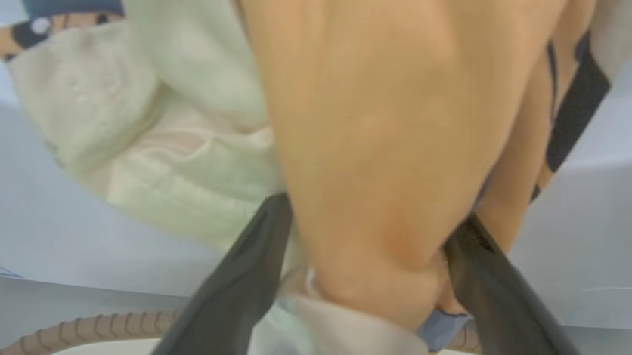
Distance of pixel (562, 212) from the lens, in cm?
11.8cm
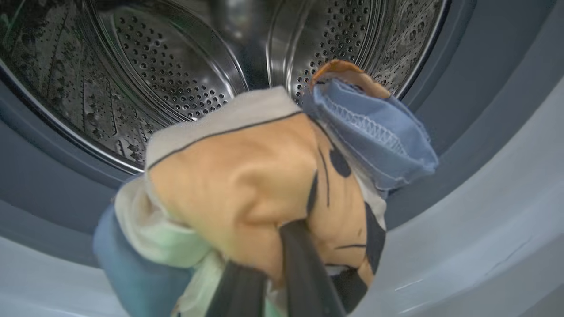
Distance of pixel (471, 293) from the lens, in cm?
14.5cm
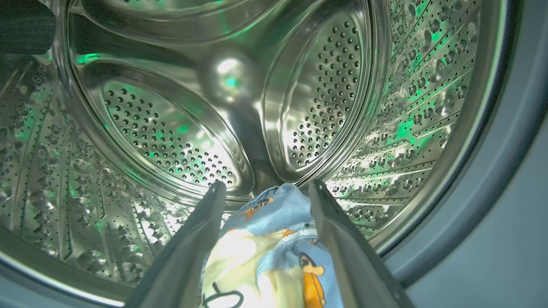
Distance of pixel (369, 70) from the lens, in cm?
34.9cm
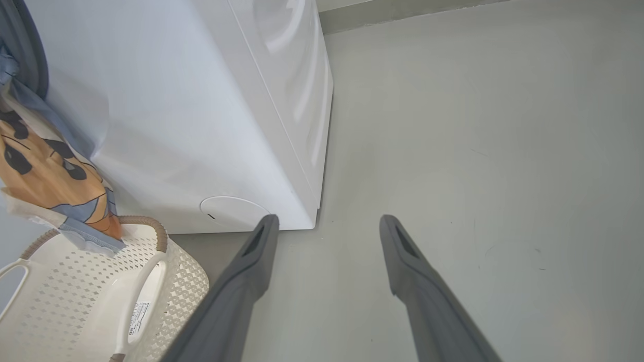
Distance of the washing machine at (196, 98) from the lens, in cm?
21.6cm
